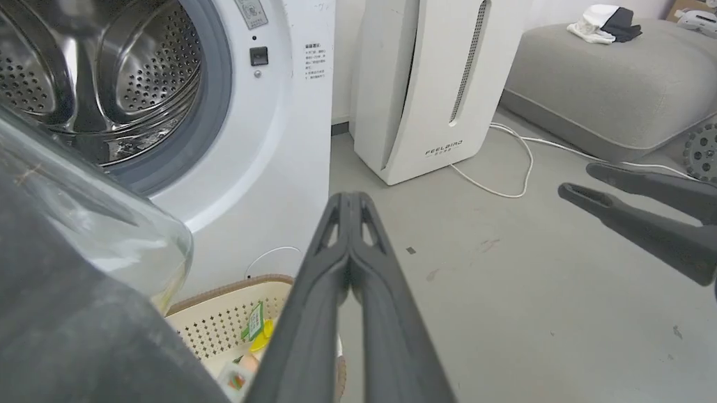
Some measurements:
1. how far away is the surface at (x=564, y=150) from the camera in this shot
48.0 inches
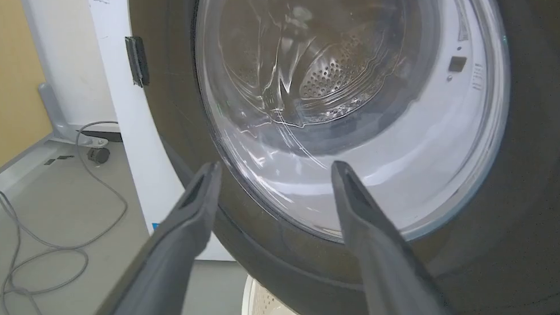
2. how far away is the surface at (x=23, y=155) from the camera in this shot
34.0 inches
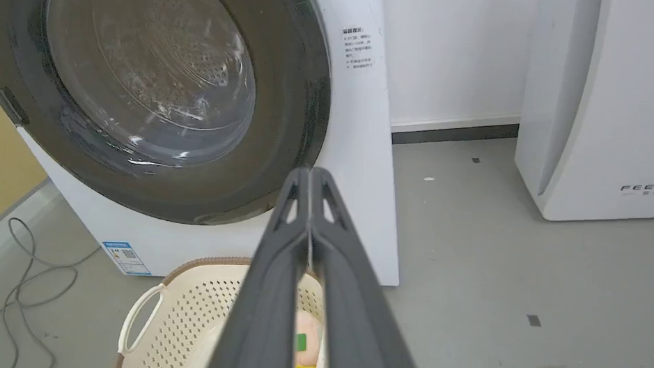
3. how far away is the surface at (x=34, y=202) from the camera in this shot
42.3 inches
